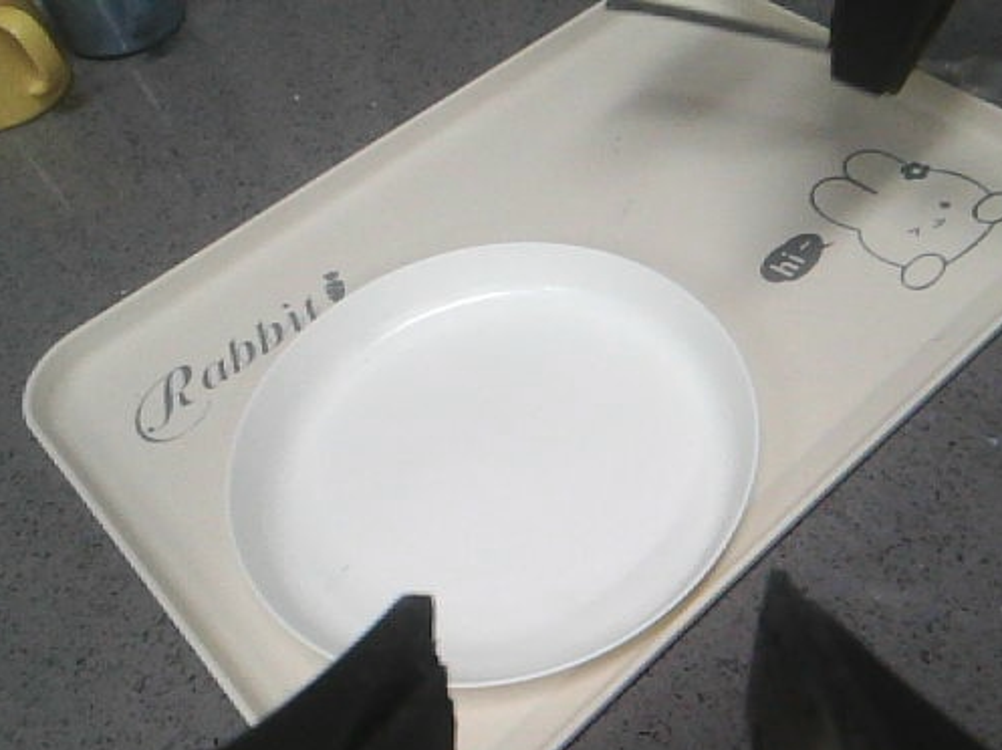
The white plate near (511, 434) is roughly 18.3 centimetres across.
